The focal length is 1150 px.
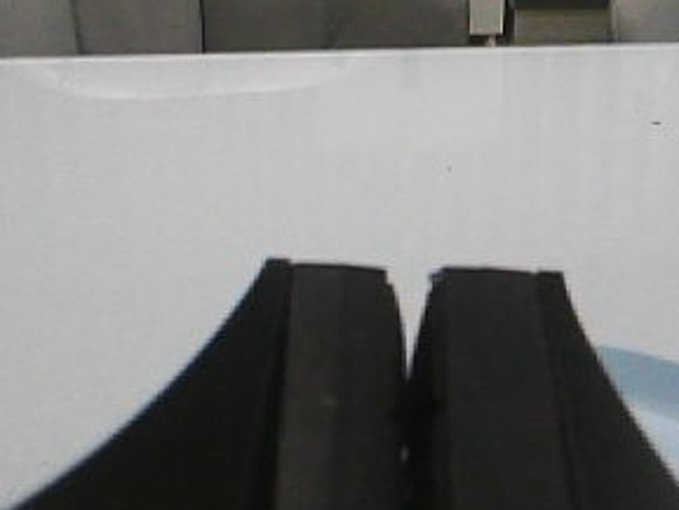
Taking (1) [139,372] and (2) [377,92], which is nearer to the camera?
(1) [139,372]

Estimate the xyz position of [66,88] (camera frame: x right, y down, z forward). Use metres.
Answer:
(-0.192, -0.118, 0.819)

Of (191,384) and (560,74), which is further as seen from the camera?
(560,74)

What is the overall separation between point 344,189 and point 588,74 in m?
0.277

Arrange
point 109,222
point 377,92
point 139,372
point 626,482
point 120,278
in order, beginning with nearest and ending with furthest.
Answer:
point 626,482, point 139,372, point 120,278, point 109,222, point 377,92

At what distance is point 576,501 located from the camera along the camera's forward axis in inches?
3.22

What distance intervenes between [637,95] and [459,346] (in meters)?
0.739

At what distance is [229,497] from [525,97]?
73.9cm

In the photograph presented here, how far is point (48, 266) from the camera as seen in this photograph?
57.9cm

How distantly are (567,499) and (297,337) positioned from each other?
29 mm

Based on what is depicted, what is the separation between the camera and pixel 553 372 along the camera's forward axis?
0.097 m

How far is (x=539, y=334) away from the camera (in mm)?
102

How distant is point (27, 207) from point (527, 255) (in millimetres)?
271

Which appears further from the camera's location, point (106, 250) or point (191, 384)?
point (106, 250)

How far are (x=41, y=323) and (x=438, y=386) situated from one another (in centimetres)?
45.8

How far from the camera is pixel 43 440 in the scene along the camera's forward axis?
452 mm

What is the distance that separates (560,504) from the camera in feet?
0.268

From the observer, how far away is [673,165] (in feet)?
2.251

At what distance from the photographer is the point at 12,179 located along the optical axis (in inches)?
26.67

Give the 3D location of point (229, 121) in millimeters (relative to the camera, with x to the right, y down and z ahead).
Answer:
(-73, -88, 758)

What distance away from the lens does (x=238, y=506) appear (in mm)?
79

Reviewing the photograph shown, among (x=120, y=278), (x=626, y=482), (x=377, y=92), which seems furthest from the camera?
(x=377, y=92)

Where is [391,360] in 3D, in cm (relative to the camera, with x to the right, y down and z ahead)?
(0.4, 0.9, 10.0)
